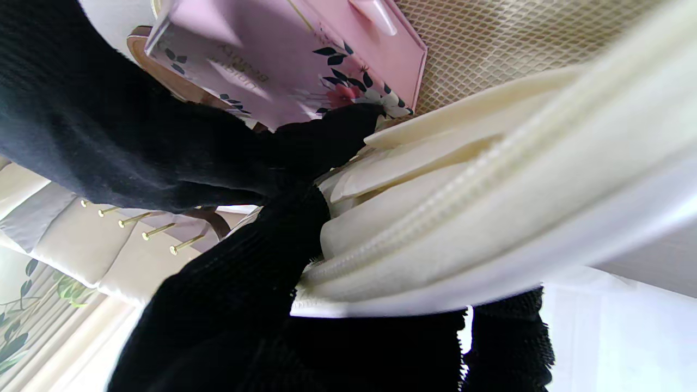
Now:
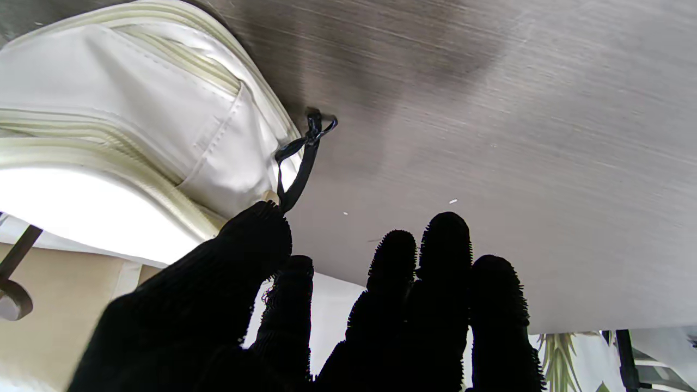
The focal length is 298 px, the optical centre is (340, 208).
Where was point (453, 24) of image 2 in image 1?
out of view
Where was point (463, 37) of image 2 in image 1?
out of view
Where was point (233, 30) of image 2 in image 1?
out of view
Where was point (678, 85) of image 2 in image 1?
out of view
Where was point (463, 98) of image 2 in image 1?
out of view
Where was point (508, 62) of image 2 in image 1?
out of view
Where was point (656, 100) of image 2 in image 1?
out of view
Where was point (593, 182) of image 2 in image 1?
out of view
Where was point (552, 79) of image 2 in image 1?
out of view
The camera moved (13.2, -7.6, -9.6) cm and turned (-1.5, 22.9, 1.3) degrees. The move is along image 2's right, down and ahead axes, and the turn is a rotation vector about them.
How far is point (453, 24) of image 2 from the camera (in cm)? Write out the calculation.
Match in image 1: out of view, so can't triangulate
Estimated depth ≈ 12.3 cm
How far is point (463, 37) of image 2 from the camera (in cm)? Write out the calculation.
Match in image 1: out of view, so can't triangulate
Estimated depth ≈ 12.7 cm
